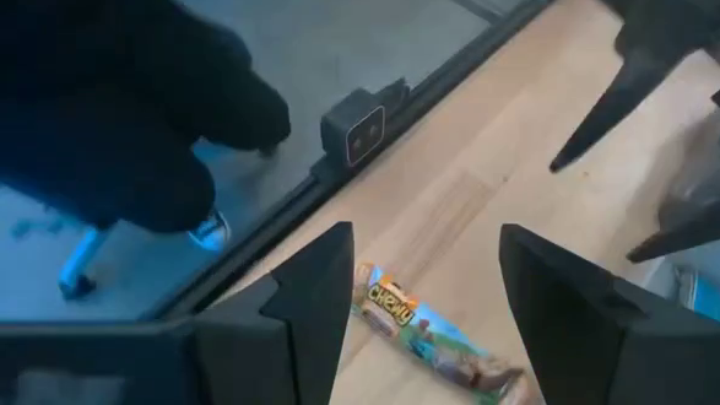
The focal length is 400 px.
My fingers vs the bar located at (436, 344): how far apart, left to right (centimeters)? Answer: Just about 1.7 cm right.
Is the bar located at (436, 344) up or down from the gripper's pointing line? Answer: Move the gripper down.
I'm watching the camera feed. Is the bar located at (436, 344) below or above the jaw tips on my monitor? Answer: In the frame, the bar located at (436, 344) is below the jaw tips.
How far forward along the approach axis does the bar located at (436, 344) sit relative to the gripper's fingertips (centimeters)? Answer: About 10.0 cm, forward only.
